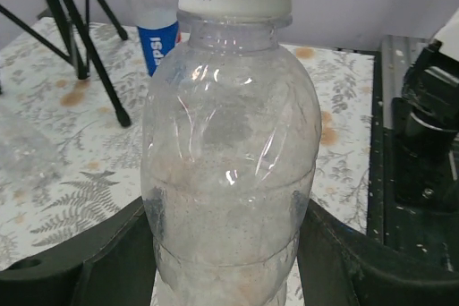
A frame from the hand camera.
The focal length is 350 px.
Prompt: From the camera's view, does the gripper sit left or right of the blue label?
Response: right

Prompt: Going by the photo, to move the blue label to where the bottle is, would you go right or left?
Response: right

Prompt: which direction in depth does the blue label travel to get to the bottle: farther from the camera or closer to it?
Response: closer

